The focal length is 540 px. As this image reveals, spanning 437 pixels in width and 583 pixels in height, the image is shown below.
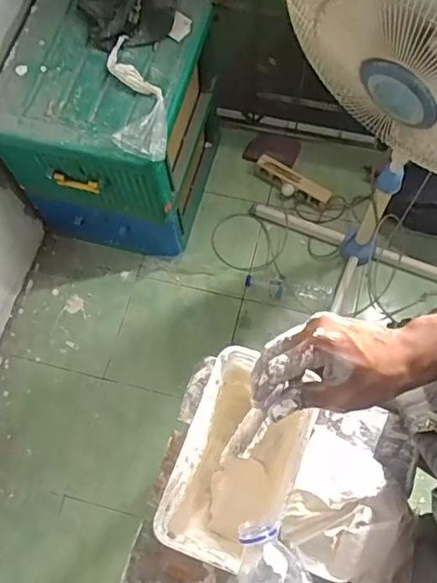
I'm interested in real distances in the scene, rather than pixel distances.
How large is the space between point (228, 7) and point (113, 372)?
90.4 cm

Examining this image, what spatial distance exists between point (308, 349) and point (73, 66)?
969 mm

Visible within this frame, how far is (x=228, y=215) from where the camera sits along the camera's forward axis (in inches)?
60.07

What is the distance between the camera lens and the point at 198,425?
54.4 cm

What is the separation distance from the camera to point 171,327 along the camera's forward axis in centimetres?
131.9

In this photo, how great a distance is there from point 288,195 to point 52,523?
105.7 centimetres

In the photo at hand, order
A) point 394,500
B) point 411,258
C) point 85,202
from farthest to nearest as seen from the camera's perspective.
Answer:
point 411,258 > point 85,202 > point 394,500

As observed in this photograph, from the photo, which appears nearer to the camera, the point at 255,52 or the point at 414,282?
the point at 255,52

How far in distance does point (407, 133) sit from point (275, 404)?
0.48 metres

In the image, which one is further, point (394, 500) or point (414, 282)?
point (414, 282)

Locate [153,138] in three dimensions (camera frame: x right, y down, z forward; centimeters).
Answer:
(-12.4, -29.3, 104.6)

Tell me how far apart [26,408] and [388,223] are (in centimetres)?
108.5

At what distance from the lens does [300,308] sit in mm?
1422

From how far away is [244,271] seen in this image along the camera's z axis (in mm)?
1454

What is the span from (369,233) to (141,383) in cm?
70.8

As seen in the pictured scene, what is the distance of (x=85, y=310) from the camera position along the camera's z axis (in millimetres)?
1440

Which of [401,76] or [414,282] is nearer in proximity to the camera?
[401,76]

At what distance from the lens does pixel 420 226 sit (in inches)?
55.26

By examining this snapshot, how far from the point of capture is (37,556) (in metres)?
1.25

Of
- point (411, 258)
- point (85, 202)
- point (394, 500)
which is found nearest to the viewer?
point (394, 500)

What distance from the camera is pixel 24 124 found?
3.603 ft

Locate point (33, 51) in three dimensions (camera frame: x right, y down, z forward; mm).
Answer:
(-390, -506, 1164)

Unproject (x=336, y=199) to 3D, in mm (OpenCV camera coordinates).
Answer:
(330, -255, 1511)
